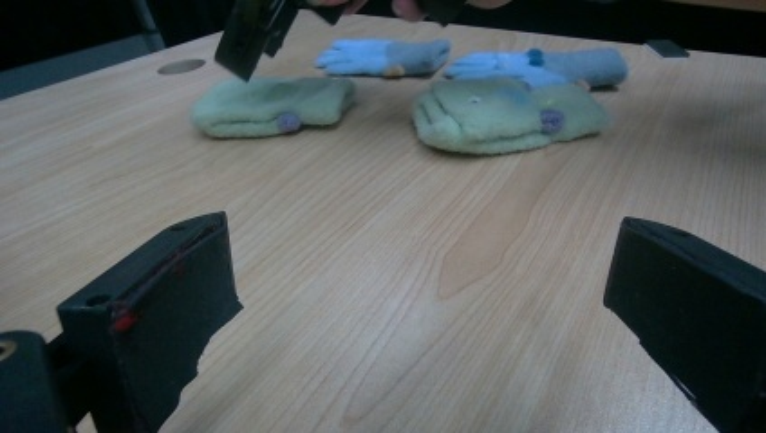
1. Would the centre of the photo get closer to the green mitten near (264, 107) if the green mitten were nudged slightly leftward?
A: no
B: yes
A
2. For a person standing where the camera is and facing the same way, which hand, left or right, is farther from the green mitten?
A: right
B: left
A
